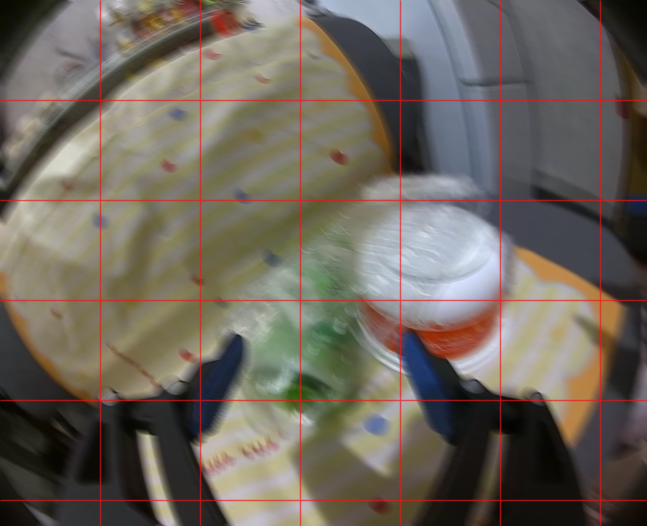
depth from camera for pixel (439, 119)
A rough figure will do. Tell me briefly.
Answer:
47 centimetres from the camera.
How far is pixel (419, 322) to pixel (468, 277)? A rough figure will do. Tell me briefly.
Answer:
I'd say 4 centimetres.
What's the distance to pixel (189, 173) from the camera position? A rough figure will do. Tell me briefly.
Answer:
About 21 centimetres.
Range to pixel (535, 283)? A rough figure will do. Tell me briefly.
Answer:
Its depth is about 17 centimetres.
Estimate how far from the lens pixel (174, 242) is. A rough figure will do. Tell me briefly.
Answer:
22 centimetres.
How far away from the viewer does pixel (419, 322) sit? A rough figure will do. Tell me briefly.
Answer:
Roughly 14 centimetres from the viewpoint.
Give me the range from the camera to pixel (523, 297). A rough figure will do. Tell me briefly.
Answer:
I'd estimate 17 centimetres.
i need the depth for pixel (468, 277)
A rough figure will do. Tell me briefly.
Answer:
It's about 13 centimetres away.
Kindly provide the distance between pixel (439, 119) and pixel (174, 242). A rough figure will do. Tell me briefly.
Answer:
That's roughly 61 centimetres.
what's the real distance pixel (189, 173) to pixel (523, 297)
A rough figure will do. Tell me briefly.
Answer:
It's about 34 centimetres.
